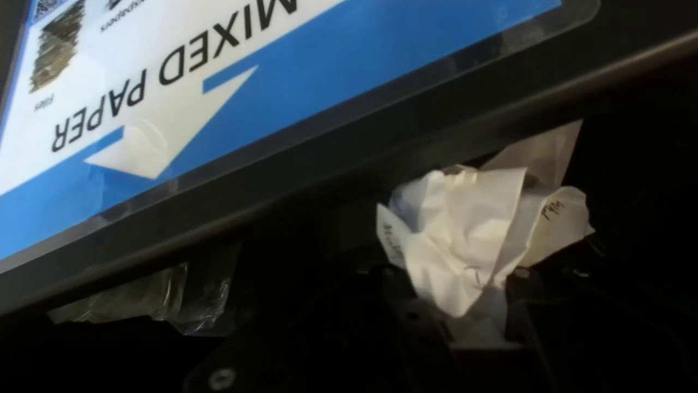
the crumpled white paper seen at (469,218) depth (from camera): 124 mm.
the crumpled white paper seen at (469,218) distance from pixel (473,58): 47 mm.
distance camera to pixel (473,58): 106 mm.
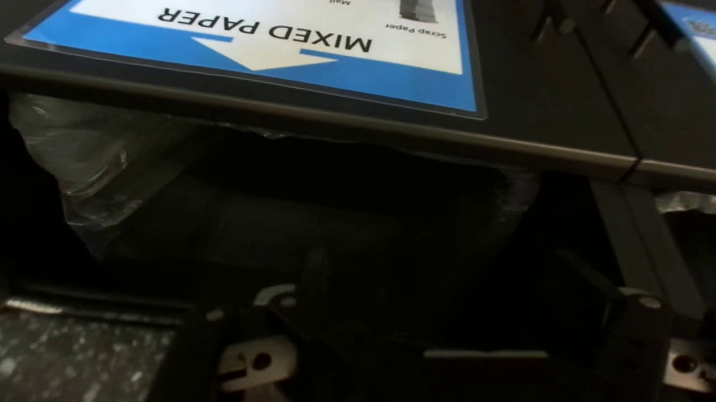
pixel (540,21) depth (from camera): 311 mm.
the bin seen at (335,121) distance from pixel (600,100): 183 mm.
distance camera to pixel (171,179): 411 mm.
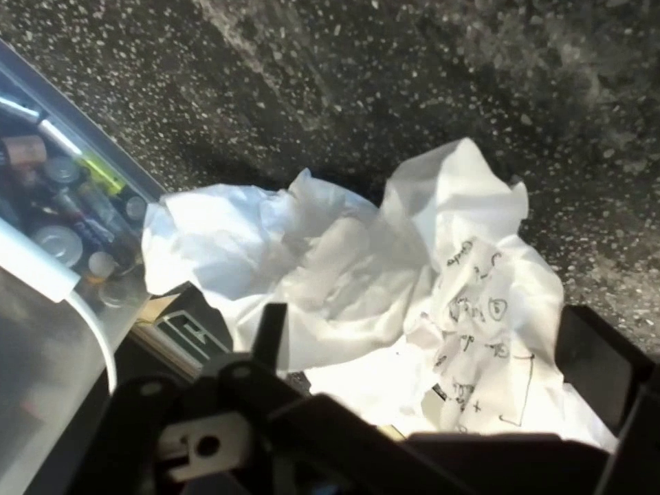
pixel (563,29) depth (from camera): 125 mm.
pixel (437,469) distance from pixel (148,454): 49 mm.
distance camera to pixel (437,469): 76 mm.
